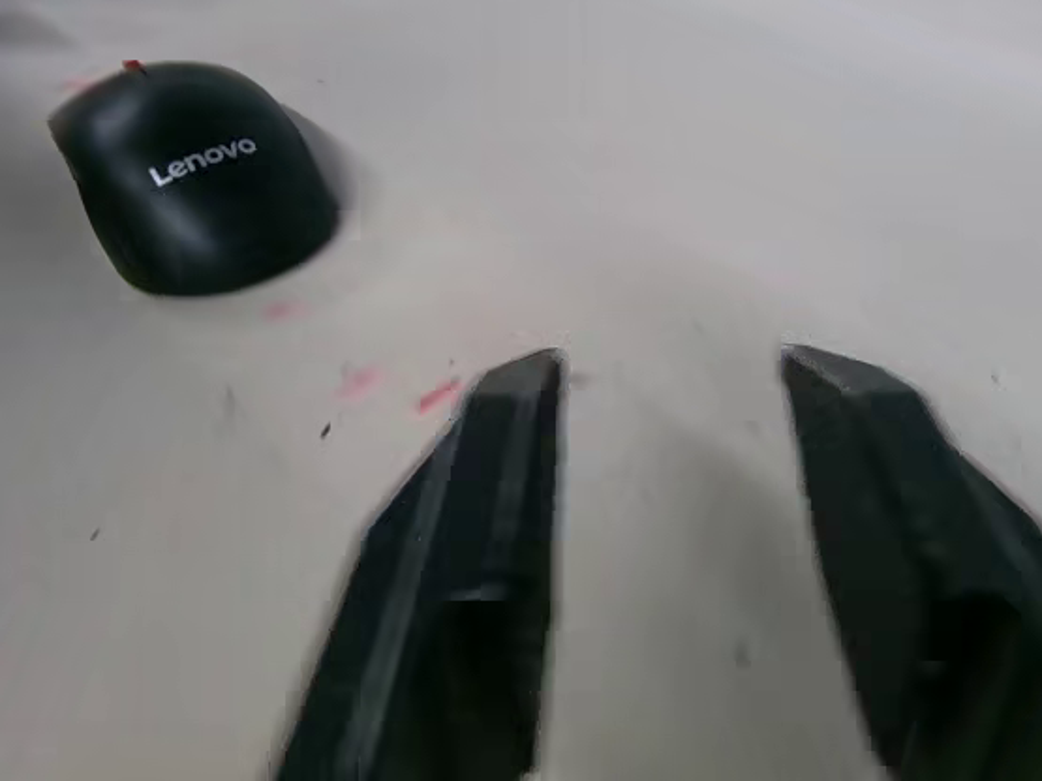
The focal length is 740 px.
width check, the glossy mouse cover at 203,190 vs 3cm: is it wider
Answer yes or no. yes
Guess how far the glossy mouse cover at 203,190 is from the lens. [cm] 19.0cm
